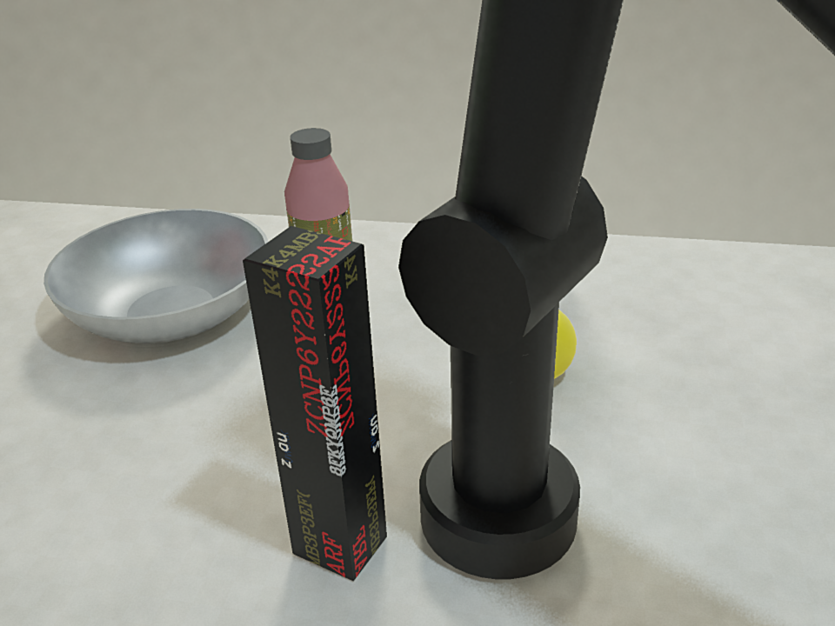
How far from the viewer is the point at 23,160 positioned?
2.534 meters

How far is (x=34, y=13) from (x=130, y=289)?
3874mm

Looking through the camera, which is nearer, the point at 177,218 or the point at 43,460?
the point at 43,460

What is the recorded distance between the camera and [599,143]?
8.161 ft

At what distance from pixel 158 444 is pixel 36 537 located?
0.095m

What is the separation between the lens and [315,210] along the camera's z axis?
2.109 feet

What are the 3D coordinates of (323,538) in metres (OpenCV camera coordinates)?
(-0.051, 0.123, 0.465)

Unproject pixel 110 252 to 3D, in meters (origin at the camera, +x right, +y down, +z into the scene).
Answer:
(-0.262, -0.052, 0.732)

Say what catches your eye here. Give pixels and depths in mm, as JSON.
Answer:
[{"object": "box", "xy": [320, 394], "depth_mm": 402}]

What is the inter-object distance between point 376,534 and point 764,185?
202.2 centimetres

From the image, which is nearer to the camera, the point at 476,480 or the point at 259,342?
the point at 259,342

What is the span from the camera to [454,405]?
44.5 cm

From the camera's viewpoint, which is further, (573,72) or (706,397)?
(706,397)

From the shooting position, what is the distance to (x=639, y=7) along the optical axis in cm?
371.8

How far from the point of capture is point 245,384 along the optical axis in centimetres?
62.2

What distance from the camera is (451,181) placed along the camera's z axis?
2310 mm

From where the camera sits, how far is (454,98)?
2.846m

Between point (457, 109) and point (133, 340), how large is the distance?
225.5 cm
